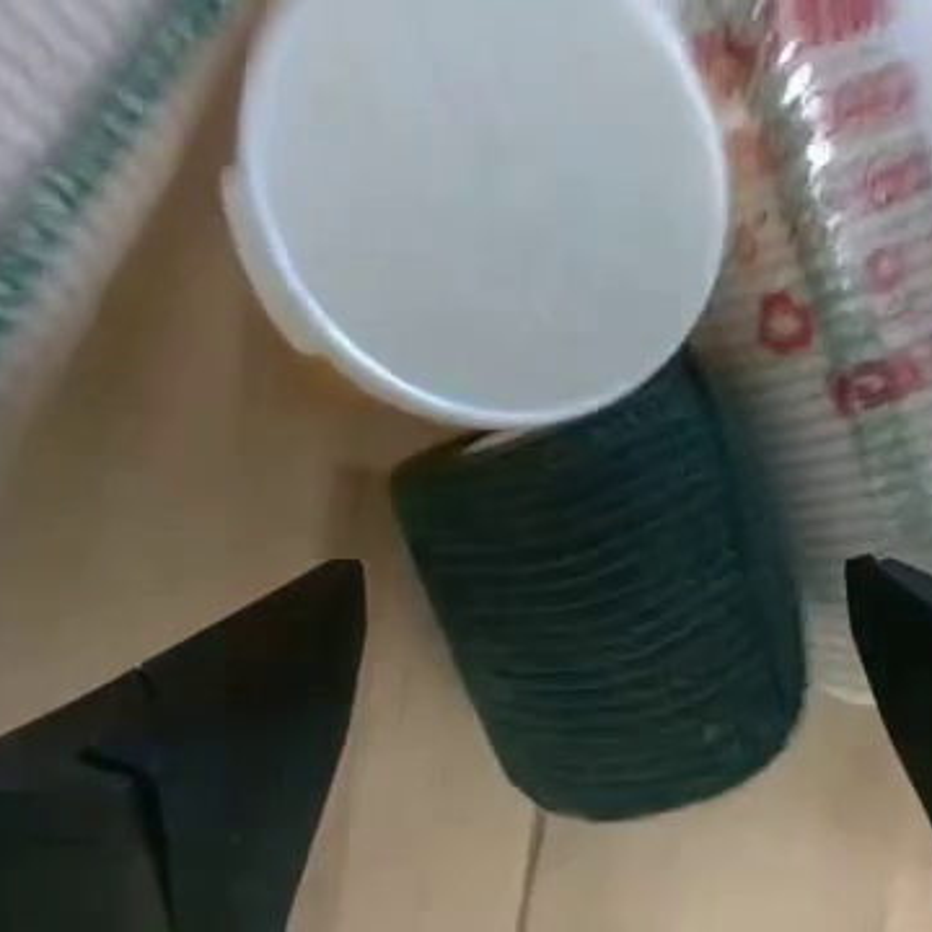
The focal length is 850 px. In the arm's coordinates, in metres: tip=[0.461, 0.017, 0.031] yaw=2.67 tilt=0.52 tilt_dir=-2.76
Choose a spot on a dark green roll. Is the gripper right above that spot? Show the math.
Dark green roll: pixel (609, 645)
Spot straight below the gripper: (635, 604)
Error right in the image: about -0.006 m
Error up in the image: about -0.004 m
Image right, in the arm's axes = (cos(yaw), sin(yaw)) = (cos(2.67), sin(2.67)) = (-0.891, 0.454)
Image up, in the arm's axes = (-sin(yaw), cos(yaw)) = (-0.454, -0.891)
Move = error right * image right + error up * image up = -0.006 * (-0.891, 0.454) + (-0.004) * (-0.454, -0.891) = (0.007, 0.001) m
New position = tip + move = (0.461, 0.017) + (0.007, 0.001) = (0.468, 0.018) m
Distance to move = sqrt(0.007^2 + 0.001^2) = 0.007 m
Lined up (within 0.02 m)? 0.007 < 0.02, so yes
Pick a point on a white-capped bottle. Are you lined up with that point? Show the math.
White-capped bottle: pixel (480, 210)
Spot straight below the gripper: (635, 604)
Error right in the image: about -0.029 m
Error up in the image: about 0.039 m
Image right, in the arm's axes = (cos(yaw), sin(yaw)) = (cos(2.67), sin(2.67)) = (-0.891, 0.454)
Image up, in the arm's axes = (-sin(yaw), cos(yaw)) = (-0.454, -0.891)
Move = error right * image right + error up * image up = -0.029 * (-0.891, 0.454) + 0.039 * (-0.454, -0.891) = (0.008, -0.048) m
New position = tip + move = (0.461, 0.017) + (0.008, -0.048) = (0.469, -0.031) m
Distance to move = sqrt(0.008^2 + (-0.048)^2) = 0.049 m
Lined up (within 0.02 m)? 0.049 >= 0.02, so no
